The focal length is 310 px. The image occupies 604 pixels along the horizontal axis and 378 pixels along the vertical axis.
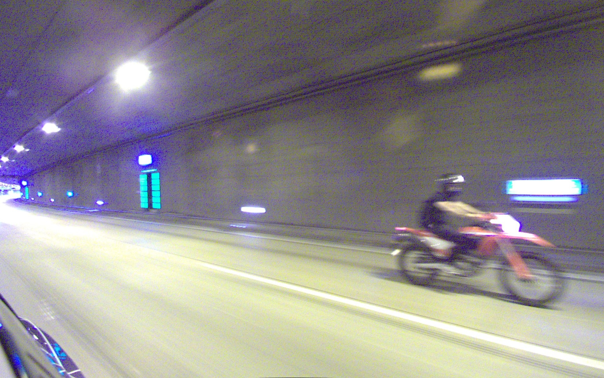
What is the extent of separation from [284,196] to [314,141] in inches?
95.6

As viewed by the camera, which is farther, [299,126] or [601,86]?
[299,126]

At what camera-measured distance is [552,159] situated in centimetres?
682

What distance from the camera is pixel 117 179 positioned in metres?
23.7

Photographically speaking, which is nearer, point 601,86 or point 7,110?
point 601,86

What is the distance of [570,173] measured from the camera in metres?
6.64

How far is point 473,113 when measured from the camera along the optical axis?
7774 mm

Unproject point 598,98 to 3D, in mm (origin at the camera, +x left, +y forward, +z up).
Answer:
(-6074, 6338, 1746)

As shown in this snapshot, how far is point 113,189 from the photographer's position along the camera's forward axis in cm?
2424

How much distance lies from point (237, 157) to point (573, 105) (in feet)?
36.5

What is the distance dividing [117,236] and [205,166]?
564cm

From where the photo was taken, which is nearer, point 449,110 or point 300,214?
point 449,110

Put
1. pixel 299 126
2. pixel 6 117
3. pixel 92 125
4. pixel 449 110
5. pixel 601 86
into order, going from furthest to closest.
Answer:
pixel 92 125 > pixel 6 117 > pixel 299 126 > pixel 449 110 > pixel 601 86

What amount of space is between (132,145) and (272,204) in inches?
555

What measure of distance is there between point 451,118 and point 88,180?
3099cm

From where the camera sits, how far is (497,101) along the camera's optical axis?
24.5ft

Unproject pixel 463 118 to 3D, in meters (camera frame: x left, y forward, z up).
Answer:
(-4.20, 7.93, 1.71)

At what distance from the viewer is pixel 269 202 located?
41.6ft

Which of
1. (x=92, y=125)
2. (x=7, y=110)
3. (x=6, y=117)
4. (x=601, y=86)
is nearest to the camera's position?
(x=601, y=86)

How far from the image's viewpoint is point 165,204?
60.8 ft

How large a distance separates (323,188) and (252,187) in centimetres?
372

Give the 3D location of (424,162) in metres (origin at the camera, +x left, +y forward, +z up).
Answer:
(-3.47, 8.57, 0.68)

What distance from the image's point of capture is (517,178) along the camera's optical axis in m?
7.29
